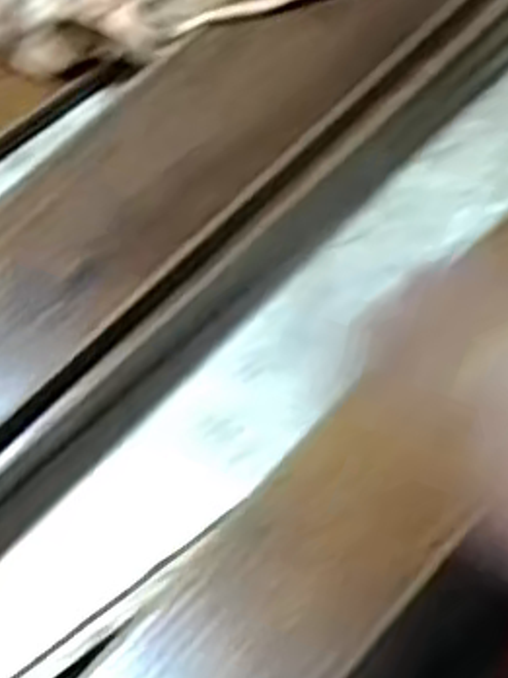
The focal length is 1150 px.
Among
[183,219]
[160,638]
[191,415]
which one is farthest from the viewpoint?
[191,415]

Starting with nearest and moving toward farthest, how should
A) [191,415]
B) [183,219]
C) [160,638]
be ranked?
1. [160,638]
2. [183,219]
3. [191,415]

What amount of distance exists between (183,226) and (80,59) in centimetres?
10.3

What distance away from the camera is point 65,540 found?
16.83 inches

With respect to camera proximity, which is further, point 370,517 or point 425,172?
point 425,172

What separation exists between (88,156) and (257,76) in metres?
0.066

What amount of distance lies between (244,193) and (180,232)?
1.02 inches

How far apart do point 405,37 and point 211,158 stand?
0.085 m

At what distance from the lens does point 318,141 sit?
15.90 inches

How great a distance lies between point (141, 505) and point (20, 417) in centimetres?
6.9

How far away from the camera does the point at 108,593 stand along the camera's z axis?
1.388ft

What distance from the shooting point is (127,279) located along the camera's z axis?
38.7 cm

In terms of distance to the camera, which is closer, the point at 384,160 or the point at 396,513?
the point at 396,513

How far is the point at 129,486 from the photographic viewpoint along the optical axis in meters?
0.430

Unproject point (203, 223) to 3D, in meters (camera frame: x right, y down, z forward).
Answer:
(-0.017, -0.040, 0.394)

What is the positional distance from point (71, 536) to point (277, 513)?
0.095 metres

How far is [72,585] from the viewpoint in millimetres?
425

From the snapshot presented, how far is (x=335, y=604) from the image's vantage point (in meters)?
0.361

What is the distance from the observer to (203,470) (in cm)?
43.1

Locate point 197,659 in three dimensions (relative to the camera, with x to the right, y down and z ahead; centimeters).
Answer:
(-1.7, 9.7, 35.5)

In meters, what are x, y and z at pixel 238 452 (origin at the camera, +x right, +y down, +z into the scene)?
(-0.005, 0.042, 0.433)

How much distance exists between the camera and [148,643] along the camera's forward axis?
1.169 ft
